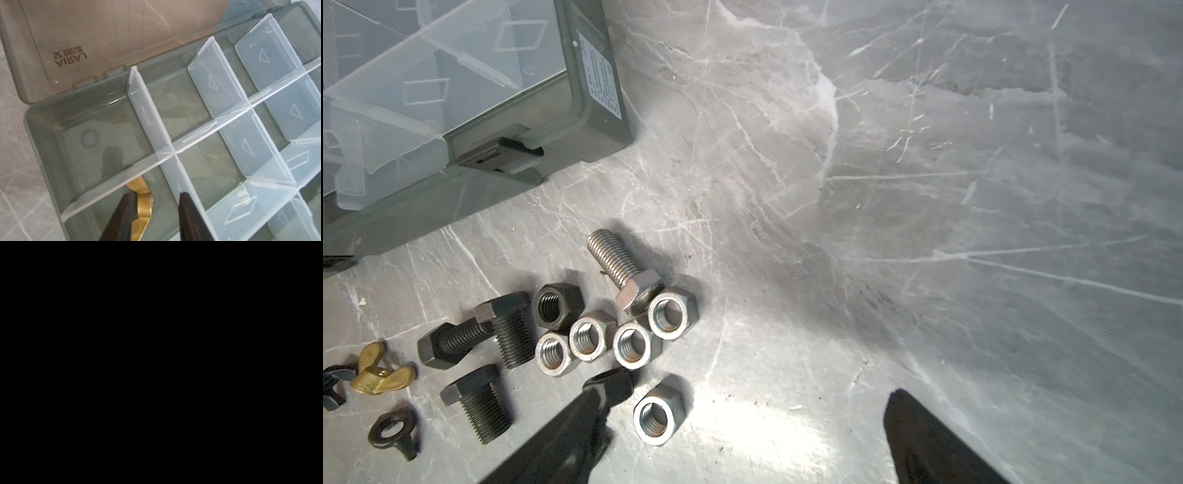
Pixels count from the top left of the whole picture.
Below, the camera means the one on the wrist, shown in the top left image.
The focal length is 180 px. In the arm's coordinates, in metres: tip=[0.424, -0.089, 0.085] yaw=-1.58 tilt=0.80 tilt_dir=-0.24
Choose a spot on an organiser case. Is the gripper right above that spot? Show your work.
Organiser case: at (37, 122)
Going straight down, the gripper lands at: (139, 189)
Gap right in the picture ≈ -0.072 m
Gap up in the picture ≈ 0.043 m
Picture right, in the arm's axes = (cos(yaw), sin(yaw)) = (cos(-1.58), sin(-1.58)) = (-0.009, -1.000)
Picture up, in the arm's axes = (-sin(yaw), cos(yaw)) = (1.000, -0.009)
Move = gap right × picture right + gap up × picture up = -0.072 × (-0.009, -1.000) + 0.043 × (1.000, -0.009) = (0.044, 0.072) m
Target = tip + move = (0.424, -0.089) + (0.044, 0.072) = (0.468, -0.017) m
Distance to move = √(0.044² + 0.072²) = 0.084 m
Lined up (within 0.02 m)? 0.084 ≥ 0.02, so no
